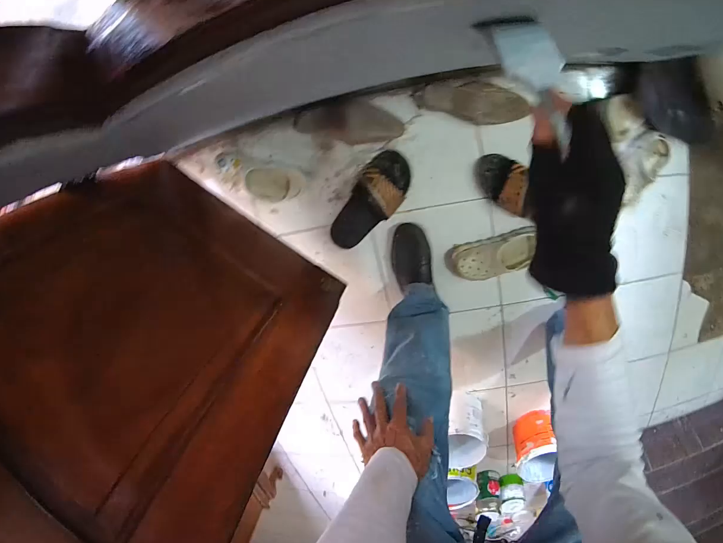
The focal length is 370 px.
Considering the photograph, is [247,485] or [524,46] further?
[247,485]

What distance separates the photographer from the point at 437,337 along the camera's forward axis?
0.79m

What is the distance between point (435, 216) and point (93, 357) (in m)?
0.77

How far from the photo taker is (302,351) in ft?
2.07

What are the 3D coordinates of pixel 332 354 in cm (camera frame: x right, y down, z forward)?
(-9.3, 26.3, 114.0)

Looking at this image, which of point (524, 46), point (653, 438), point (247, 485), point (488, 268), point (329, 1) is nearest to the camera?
point (329, 1)

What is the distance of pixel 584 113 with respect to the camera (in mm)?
680

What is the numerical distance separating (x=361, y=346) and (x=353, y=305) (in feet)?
0.49

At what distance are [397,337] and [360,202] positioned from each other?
0.33 meters

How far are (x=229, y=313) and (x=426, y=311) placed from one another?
441 mm

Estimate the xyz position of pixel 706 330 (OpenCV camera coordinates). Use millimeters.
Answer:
(1182, 210, 827)

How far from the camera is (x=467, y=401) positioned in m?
1.05

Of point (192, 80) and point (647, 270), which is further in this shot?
point (647, 270)

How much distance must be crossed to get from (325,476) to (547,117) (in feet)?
5.20

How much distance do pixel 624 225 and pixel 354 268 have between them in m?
0.74

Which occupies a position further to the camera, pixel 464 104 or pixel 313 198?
pixel 313 198

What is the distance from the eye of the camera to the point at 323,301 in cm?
78.8

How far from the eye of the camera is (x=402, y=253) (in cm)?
92.4

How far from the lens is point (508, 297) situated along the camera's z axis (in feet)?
3.07

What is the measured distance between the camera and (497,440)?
1.28 m

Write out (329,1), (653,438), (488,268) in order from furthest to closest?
(653,438), (488,268), (329,1)

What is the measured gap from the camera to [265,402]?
19.25 inches

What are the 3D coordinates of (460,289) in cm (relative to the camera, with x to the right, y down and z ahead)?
(25.3, 4.7, 91.7)
